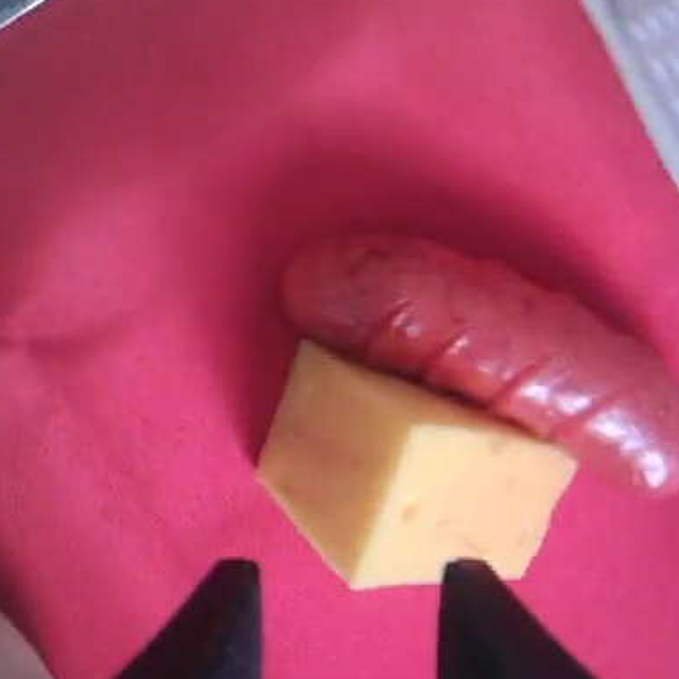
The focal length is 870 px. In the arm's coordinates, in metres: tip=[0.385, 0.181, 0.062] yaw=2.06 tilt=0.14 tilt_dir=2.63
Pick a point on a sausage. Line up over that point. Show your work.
Sausage: at (431, 315)
Where the gripper would land: (321, 483)
Gap right in the picture: about 0.021 m
Gap up in the picture: about 0.032 m
Picture right, in the arm's axes = (cos(yaw), sin(yaw)) = (cos(2.06), sin(2.06)) = (-0.470, 0.883)
Picture up, in the arm's axes = (-sin(yaw), cos(yaw)) = (-0.883, -0.470)
Move = gap right * picture right + gap up * picture up = 0.021 * (-0.470, 0.883) + 0.032 * (-0.883, -0.470) = (-0.038, 0.004) m
Target = tip + move = (0.385, 0.181) + (-0.038, 0.004) = (0.347, 0.185) m
Distance to move = sqrt((-0.038)^2 + 0.004^2) = 0.038 m
Already lined up (within 0.02 m)? 0.038 >= 0.02, so no
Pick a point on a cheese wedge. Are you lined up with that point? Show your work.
Cheese wedge: at (399, 477)
Where the gripper would land: (321, 483)
Gap right in the picture: about 0.012 m
Gap up in the picture: about 0.006 m
Picture right, in the arm's axes = (cos(yaw), sin(yaw)) = (cos(2.06), sin(2.06)) = (-0.470, 0.883)
Picture up, in the arm's axes = (-sin(yaw), cos(yaw)) = (-0.883, -0.470)
Move = gap right * picture right + gap up * picture up = 0.012 * (-0.470, 0.883) + 0.006 * (-0.883, -0.470) = (-0.011, 0.008) m
Target = tip + move = (0.385, 0.181) + (-0.011, 0.008) = (0.374, 0.189) m
Distance to move = sqrt((-0.011)^2 + 0.008^2) = 0.014 m
Lined up (within 0.02 m)? 0.014 < 0.02, so yes
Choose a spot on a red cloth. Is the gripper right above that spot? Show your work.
Red cloth: at (36, 335)
Where the gripper would land: (321, 483)
Gap right in the picture: about -0.057 m
Gap up in the picture: about 0.023 m
Picture right, in the arm's axes = (cos(yaw), sin(yaw)) = (cos(2.06), sin(2.06)) = (-0.470, 0.883)
Picture up, in the arm's axes = (-sin(yaw), cos(yaw)) = (-0.883, -0.470)
Move = gap right * picture right + gap up * picture up = -0.057 * (-0.470, 0.883) + 0.023 * (-0.883, -0.470) = (0.006, -0.061) m
Target = tip + move = (0.385, 0.181) + (0.006, -0.061) = (0.391, 0.120) m
Distance to move = sqrt(0.006^2 + (-0.061)^2) = 0.061 m
Lined up (within 0.02 m)? 0.061 >= 0.02, so no
